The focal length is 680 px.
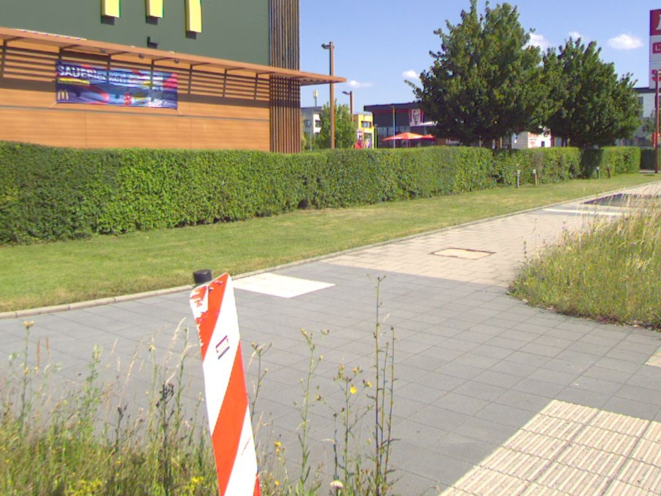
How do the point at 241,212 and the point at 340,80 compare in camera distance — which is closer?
the point at 241,212

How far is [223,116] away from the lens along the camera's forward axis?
21479 millimetres

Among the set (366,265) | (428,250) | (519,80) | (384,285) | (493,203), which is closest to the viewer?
(384,285)

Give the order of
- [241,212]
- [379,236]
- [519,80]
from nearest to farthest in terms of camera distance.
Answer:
[379,236] < [241,212] < [519,80]

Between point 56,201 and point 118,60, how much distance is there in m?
8.62

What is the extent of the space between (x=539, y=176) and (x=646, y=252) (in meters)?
17.7

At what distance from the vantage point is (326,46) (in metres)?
27.7

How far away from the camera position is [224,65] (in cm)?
2060

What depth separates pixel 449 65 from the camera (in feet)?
80.6

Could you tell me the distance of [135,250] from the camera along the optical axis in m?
10.1

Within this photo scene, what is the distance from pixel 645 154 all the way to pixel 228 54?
28443 millimetres

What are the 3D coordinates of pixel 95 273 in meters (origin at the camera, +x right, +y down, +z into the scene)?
(-2.80, 0.28, 8.15)

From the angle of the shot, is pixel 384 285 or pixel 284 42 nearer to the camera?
pixel 384 285

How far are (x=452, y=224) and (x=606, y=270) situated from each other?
19.1 feet

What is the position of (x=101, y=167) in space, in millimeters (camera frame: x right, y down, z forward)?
(-3851, -1296, 11343)

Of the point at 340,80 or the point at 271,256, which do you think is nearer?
the point at 271,256

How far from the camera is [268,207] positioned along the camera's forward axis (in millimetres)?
14584

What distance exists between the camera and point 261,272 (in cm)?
867

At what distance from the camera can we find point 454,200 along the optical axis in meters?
18.7

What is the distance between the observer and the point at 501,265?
30.3ft

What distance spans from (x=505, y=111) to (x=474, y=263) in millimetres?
15350

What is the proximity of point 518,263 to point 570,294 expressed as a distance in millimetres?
2061

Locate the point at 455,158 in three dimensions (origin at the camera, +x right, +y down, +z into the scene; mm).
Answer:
(3914, -2688, 21213)
